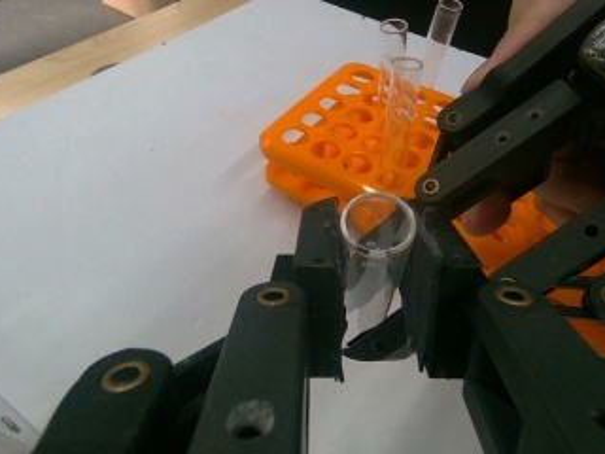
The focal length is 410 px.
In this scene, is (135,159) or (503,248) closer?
(503,248)

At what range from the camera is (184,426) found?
6.3 cm

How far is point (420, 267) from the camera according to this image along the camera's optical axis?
8.6cm

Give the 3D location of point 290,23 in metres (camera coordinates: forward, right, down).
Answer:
(0.464, -0.013, -0.230)

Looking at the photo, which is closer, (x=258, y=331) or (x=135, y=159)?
(x=258, y=331)

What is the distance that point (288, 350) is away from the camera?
2.40 inches

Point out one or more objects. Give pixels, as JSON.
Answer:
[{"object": "clear glass test tube", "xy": [371, 275]}]

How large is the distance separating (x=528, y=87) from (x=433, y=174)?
36mm

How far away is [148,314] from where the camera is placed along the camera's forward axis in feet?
0.76

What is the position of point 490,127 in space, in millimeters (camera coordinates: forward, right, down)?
(111, 52, -28)

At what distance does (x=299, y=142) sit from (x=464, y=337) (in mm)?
208

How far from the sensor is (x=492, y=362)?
0.07 meters

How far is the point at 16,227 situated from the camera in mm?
270

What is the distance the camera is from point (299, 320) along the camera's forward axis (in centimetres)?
6.8

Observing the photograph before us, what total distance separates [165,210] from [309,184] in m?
0.10

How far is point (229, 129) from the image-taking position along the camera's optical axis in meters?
0.34

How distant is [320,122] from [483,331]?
22.7 cm

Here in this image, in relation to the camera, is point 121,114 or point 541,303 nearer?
point 541,303
